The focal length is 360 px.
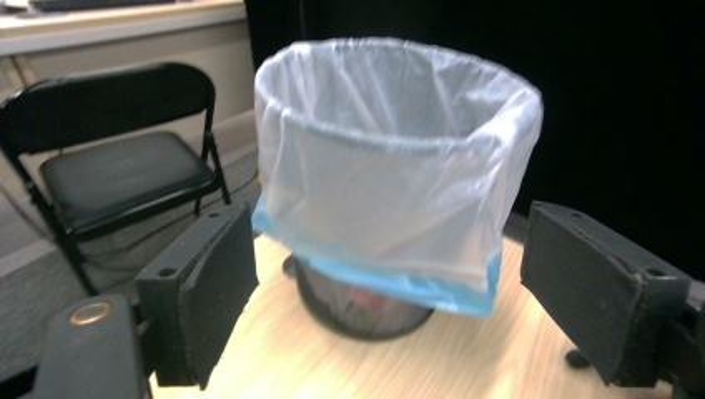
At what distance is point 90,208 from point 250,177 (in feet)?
3.06

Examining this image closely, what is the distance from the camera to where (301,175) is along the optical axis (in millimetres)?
262

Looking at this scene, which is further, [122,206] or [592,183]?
[592,183]

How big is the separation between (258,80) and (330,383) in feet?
0.98

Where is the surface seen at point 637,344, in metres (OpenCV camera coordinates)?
(0.052, 0.027, 0.066)

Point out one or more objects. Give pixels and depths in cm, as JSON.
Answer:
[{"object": "bin", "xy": [391, 175], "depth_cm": 23.7}, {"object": "chair", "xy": [107, 158], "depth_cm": 106.3}]

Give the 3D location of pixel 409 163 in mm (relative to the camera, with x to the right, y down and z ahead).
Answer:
(37, -23, 232)

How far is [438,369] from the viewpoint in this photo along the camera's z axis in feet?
1.27

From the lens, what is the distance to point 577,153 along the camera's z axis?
103.4 cm

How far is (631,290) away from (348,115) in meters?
0.39

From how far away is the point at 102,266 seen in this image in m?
1.26

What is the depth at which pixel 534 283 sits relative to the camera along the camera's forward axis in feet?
0.31

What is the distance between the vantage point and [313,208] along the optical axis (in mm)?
274

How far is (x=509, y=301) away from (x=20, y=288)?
4.922ft

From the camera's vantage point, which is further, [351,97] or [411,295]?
[351,97]

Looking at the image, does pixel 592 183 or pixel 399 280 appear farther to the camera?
pixel 592 183

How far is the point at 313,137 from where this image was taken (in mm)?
241

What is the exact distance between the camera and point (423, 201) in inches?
9.74
